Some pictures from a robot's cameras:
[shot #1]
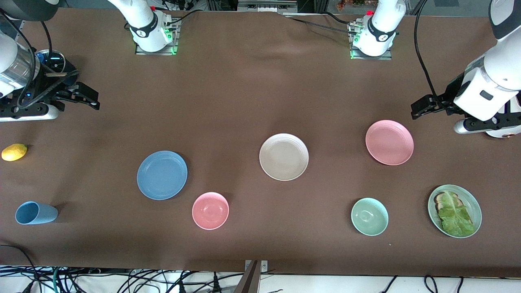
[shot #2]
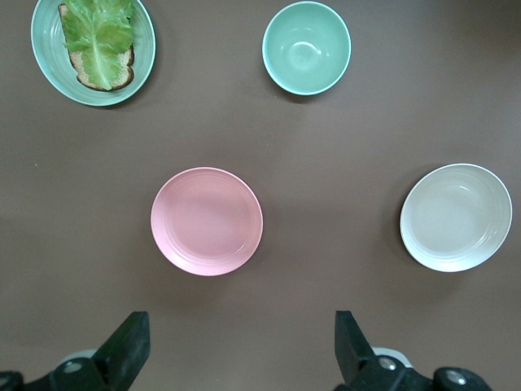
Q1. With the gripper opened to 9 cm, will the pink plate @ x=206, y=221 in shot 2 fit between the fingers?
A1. no

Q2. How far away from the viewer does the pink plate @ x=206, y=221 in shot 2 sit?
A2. ~58.1 cm

